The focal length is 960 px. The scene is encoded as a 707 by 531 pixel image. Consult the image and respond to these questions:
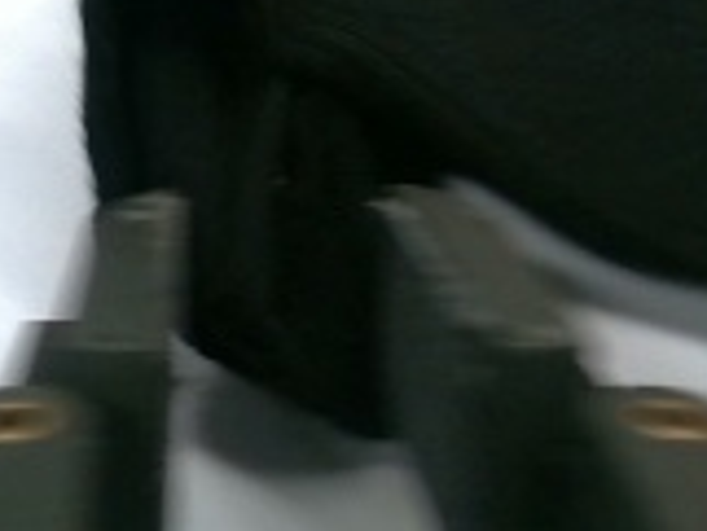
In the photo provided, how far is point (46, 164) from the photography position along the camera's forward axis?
0.137 metres

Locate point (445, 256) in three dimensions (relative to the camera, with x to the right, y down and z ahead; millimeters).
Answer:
(8, -1, 86)

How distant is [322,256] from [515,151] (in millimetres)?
24

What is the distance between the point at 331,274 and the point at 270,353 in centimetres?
1.1

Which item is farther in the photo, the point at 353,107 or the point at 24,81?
the point at 24,81

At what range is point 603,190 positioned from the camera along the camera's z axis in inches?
4.14

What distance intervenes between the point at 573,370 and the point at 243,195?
41mm

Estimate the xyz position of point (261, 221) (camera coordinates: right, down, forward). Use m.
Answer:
(-0.010, -0.005, 0.101)

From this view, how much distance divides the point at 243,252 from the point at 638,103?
1.92 inches

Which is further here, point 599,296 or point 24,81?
point 24,81

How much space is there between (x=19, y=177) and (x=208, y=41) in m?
0.041

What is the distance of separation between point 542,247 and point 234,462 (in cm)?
4.0

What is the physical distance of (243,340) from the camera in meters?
0.096

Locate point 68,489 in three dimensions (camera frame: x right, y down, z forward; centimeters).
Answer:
(-1.8, 1.4, 5.9)

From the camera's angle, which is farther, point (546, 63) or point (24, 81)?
point (24, 81)

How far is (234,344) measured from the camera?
0.317 ft

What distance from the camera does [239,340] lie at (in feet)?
0.316

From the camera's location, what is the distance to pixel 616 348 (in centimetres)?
10.1

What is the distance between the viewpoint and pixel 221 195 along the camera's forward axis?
0.335 ft

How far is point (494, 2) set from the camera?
126 mm

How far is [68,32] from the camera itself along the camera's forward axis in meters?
0.153
